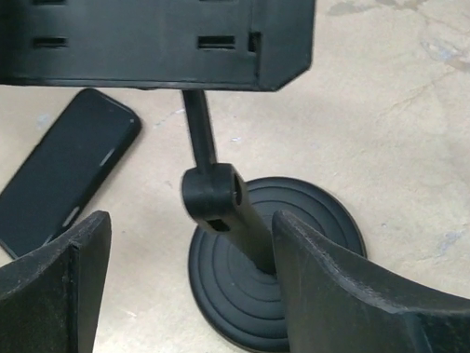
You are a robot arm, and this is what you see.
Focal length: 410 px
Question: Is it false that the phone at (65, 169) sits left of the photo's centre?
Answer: No.

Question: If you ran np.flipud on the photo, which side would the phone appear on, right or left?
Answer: Left.

